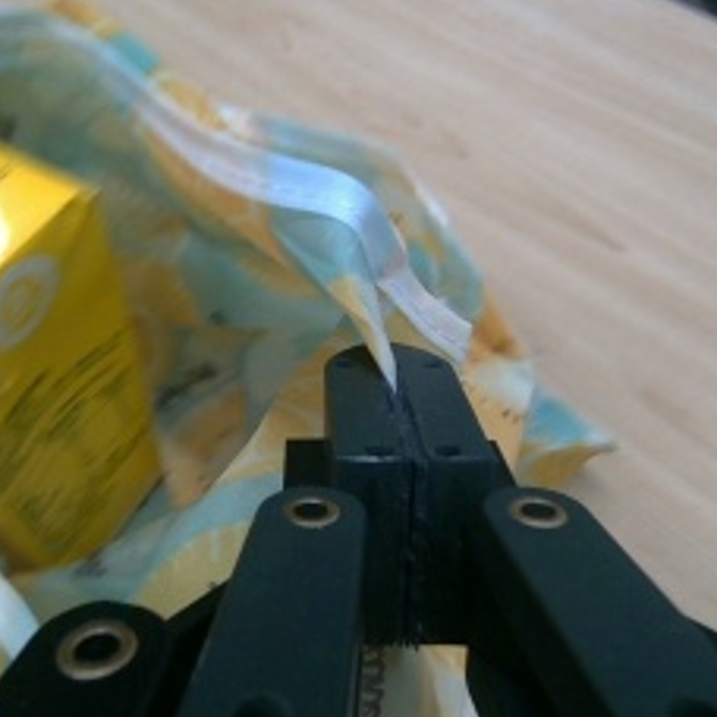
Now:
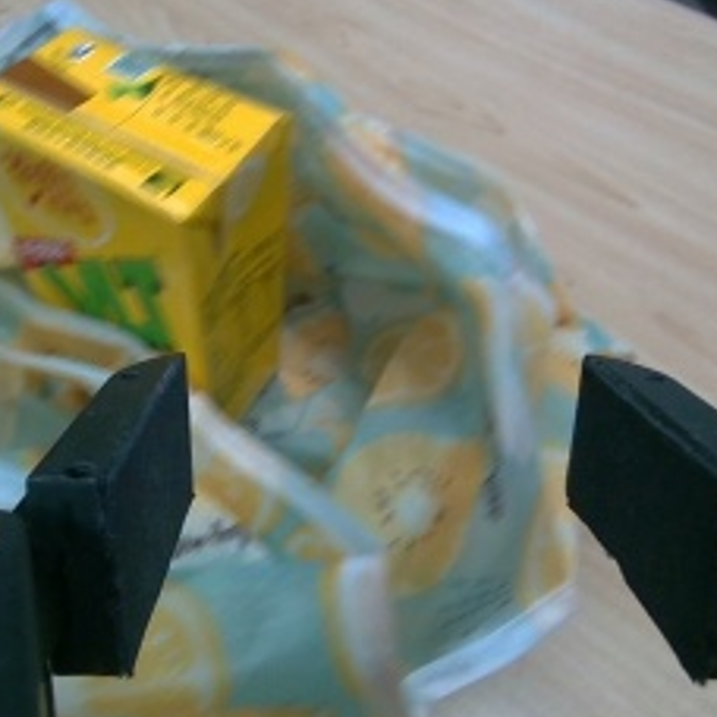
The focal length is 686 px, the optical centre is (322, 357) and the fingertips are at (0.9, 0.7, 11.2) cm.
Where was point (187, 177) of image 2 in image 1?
out of view
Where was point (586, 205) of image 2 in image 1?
[562, 248]
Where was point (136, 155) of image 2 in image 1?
out of view
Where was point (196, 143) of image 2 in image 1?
out of view
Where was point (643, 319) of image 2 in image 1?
[626, 397]
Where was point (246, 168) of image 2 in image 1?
[12, 277]
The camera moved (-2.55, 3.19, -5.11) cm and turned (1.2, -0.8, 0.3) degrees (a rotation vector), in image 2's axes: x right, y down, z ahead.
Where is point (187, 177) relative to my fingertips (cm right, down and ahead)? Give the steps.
In image 1: out of view, so can't triangulate
Depth ≈ 14.1 cm
Right of the camera = (x - centre x) · depth / focal length = (187 - 322) · 14.1 / 686 = -2.8 cm
Down from the camera = (y - centre y) · depth / focal length = (177 - 357) · 14.1 / 686 = -3.7 cm
Offset = (right, down, depth) - fingertips = (-2.8, -3.7, 14.1) - (0.9, 0.7, 11.2) = (-3.7, -4.4, 2.9) cm
Between the fingers? no
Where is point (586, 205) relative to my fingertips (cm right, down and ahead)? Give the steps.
In image 1: (562, 248)
Lens distortion: small
Corrected for the turn = (562, 248) rotated by (-1.2, 0.8, -0.3) degrees = (571, 261)
Disparity in y = 261 - 205 = 56 px
Pixels from centre = 261 - 357 = -96 px
Depth = (focal length · move down - pixels from centre · move ahead) / disparity = (686 · 3.19 - (-96) · (-5.11)) / 56 = (2188.34 - 490.56) / 56 = 1697.78 / 56 = 30.3 cm
Right of the camera = (x - centre x) · depth / focal length = (586 - 322) · 30.3 / 686 = 11.7 cm
Down from the camera = (y - centre y) · depth / focal length = (205 - 357) · 30.3 / 686 = -6.7 cm
Offset = (right, down, depth) - fingertips = (11.7, -6.7, 30.3) - (0.9, 0.7, 11.2) = (10.8, -7.4, 19.1) cm
Between the fingers? no
